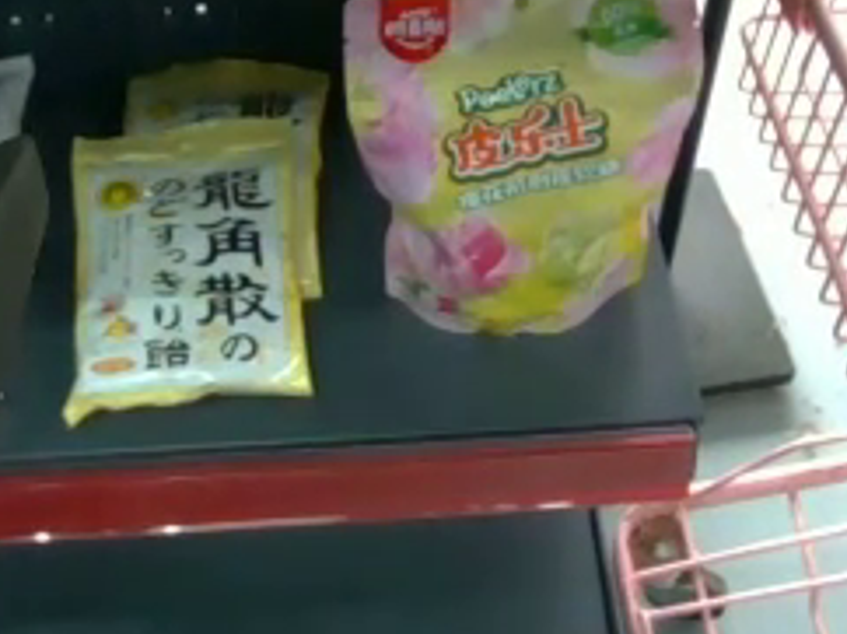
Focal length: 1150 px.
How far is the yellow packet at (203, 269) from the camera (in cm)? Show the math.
Real size ≈ 11.7 cm
Edge pixels: (79, 278), (288, 263)
Size in the image = √((288 - 79)² + (278 - 263)²) = 210 px
Depth = focal length · real size / size in the image = 1150 · 11.7 / 210 = 64.1 cm
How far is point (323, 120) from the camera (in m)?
0.747
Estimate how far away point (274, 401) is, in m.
0.614
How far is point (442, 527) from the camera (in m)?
1.011
